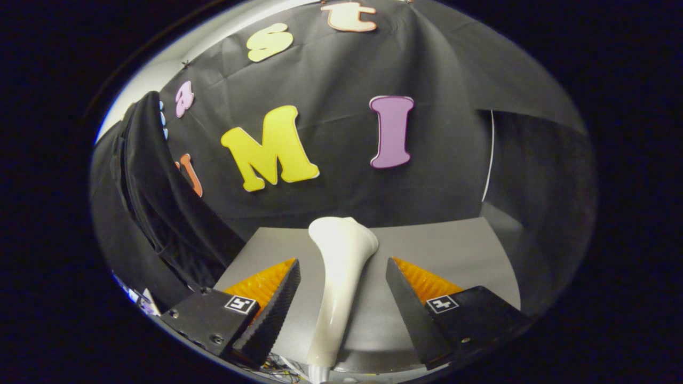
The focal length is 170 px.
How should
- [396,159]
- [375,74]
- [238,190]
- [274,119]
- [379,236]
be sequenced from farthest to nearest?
1. [238,190]
2. [396,159]
3. [274,119]
4. [375,74]
5. [379,236]

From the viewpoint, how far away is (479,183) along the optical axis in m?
0.521

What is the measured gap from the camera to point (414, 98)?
1.535ft

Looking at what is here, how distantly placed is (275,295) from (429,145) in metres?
0.654

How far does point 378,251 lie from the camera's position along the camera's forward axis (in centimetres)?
25.6

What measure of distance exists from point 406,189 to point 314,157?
1.292ft

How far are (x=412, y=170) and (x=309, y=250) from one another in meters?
0.520

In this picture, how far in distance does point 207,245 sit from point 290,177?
0.435 meters

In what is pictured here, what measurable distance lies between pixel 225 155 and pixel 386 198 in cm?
73.9

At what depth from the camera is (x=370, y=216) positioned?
74.9cm

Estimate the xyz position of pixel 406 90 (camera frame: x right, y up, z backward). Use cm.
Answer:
(20.3, 40.5, -45.1)

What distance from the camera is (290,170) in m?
0.616

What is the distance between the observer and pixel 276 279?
0.104 metres

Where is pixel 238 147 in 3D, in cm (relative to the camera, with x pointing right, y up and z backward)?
(-43.3, 21.7, -56.8)

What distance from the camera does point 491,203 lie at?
1.613 feet

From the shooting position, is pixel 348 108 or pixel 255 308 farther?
pixel 348 108

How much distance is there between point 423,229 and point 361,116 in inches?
17.86

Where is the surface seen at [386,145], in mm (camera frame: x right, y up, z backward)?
(142, 203, -585)

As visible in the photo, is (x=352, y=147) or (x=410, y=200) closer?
(x=352, y=147)

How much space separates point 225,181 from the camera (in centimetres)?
67.6

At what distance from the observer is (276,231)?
14.16 inches

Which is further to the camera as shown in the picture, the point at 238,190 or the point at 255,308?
the point at 238,190

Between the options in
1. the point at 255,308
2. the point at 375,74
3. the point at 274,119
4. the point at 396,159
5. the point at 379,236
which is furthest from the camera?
the point at 396,159
